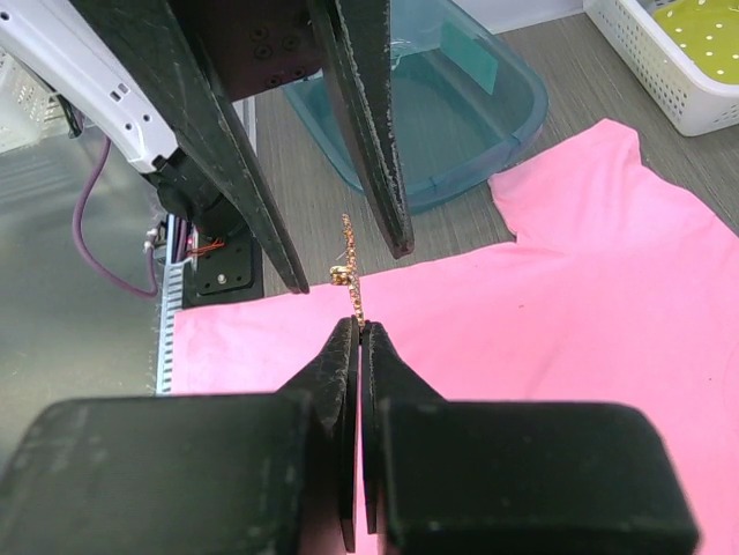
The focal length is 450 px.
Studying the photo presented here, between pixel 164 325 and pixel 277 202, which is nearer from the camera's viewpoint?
pixel 164 325

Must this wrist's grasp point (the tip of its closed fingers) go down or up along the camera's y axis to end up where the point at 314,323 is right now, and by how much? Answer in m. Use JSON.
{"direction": "down", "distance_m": 0.033}

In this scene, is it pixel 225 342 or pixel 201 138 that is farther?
pixel 225 342

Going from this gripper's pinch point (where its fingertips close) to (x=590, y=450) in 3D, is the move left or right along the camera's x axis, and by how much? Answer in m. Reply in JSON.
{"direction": "right", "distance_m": 0.019}

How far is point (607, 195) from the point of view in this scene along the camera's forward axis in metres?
0.506

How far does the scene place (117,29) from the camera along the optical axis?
4.05 inches

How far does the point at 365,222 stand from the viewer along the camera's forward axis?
550 mm

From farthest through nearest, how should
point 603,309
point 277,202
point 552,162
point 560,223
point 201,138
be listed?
point 277,202 → point 552,162 → point 560,223 → point 603,309 → point 201,138

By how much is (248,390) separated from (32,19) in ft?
1.222

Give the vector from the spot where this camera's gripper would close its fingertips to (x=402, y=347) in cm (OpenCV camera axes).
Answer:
(3.5, 5.5, 32.0)

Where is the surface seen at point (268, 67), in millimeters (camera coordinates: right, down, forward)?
(-36, -74, 158)

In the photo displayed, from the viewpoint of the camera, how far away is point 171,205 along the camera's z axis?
483 millimetres

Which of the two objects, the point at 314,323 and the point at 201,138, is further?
the point at 314,323

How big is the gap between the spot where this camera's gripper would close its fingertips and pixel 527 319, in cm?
35.2

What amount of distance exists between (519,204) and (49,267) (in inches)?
24.10

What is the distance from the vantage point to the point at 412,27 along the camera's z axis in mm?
654

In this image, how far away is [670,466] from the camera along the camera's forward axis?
0.033 m

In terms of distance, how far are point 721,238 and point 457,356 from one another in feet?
0.985

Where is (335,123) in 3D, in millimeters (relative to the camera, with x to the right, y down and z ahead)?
(-50, -215, 632)

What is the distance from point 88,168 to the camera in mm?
675

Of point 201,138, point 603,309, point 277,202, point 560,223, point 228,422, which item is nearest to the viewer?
point 228,422

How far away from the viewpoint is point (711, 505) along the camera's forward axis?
36.6 centimetres

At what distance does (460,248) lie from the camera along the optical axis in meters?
0.513

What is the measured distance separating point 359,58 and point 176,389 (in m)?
0.458

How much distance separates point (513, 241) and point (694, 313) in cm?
18.7

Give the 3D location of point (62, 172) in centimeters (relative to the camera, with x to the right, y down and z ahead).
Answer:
(-46.8, -15.8, 68.0)

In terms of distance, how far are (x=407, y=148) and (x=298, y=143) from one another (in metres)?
0.153
